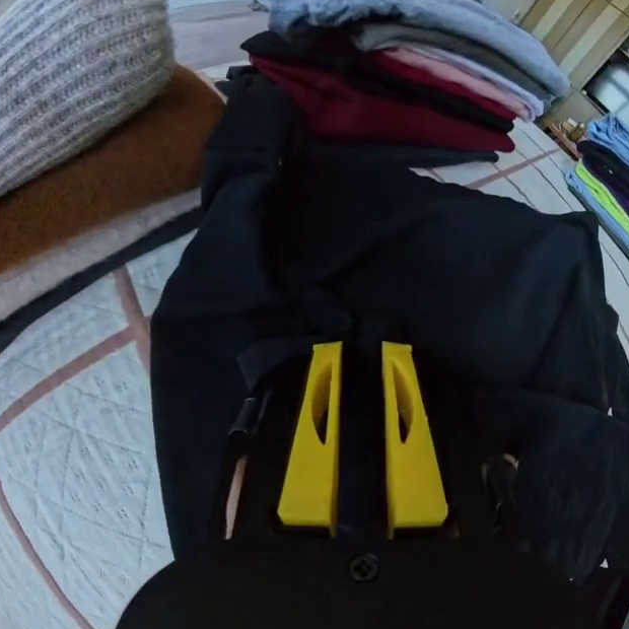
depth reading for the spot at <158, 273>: 0.239 m
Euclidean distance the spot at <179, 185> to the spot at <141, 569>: 0.296 m
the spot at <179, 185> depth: 0.208 m
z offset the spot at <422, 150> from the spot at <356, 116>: 0.073 m
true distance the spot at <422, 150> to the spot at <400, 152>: 0.040 m
